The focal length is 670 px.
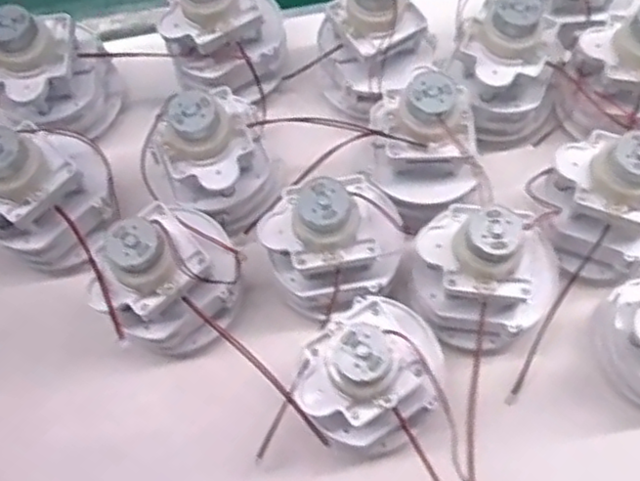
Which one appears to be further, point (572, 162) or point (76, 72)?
point (76, 72)

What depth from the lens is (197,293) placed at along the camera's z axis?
33.3 centimetres

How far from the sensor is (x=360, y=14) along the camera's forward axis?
35.7cm

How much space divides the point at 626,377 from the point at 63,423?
11.58 inches

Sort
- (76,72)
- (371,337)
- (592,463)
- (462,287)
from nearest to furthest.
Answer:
(371,337) < (462,287) < (592,463) < (76,72)

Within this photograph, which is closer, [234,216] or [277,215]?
[277,215]

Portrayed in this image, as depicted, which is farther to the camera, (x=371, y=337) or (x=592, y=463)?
(x=592, y=463)

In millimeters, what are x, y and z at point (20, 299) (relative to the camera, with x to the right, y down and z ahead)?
(-165, 32, 375)

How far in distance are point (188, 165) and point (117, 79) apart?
0.395 ft

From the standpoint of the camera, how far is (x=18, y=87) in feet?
1.196

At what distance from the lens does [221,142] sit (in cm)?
33.6

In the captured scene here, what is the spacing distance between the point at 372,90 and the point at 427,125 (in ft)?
0.198

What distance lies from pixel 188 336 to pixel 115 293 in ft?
0.167

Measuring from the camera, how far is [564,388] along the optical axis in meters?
0.354

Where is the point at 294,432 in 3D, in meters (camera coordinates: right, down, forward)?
(-0.013, 0.098, 0.346)

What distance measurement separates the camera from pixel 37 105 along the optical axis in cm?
38.3

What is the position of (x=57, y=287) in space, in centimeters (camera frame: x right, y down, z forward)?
(-14.6, 2.6, 37.9)

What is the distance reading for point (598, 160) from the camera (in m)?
0.326

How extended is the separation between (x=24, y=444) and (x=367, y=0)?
0.298 metres

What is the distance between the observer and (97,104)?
400 mm

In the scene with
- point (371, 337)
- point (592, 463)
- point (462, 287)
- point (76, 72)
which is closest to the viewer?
point (371, 337)

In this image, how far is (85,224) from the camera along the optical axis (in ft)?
1.198

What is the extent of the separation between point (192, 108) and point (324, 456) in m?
0.186
